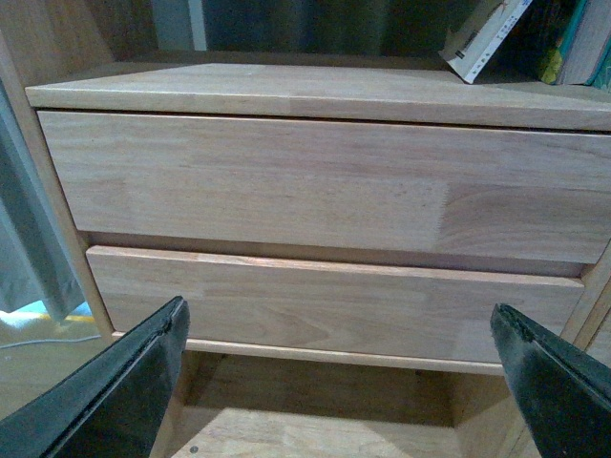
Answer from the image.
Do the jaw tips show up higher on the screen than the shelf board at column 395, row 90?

no

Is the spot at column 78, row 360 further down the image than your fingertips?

yes

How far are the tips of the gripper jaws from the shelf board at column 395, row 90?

31.2 centimeters

